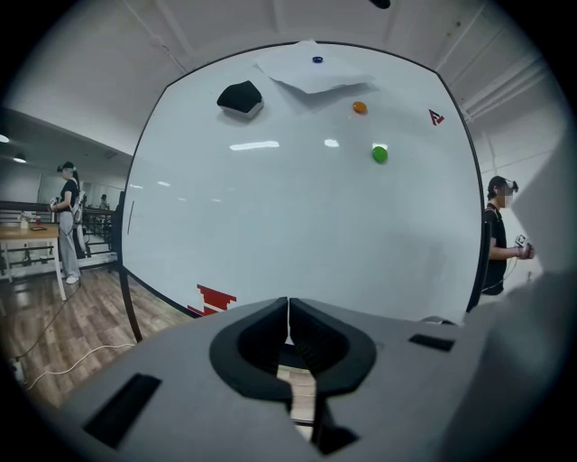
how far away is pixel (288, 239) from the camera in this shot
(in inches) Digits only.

9.3

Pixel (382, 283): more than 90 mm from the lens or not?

yep

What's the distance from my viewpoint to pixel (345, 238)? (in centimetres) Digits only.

22.1

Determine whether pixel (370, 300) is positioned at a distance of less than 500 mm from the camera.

yep

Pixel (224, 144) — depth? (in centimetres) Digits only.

25.9

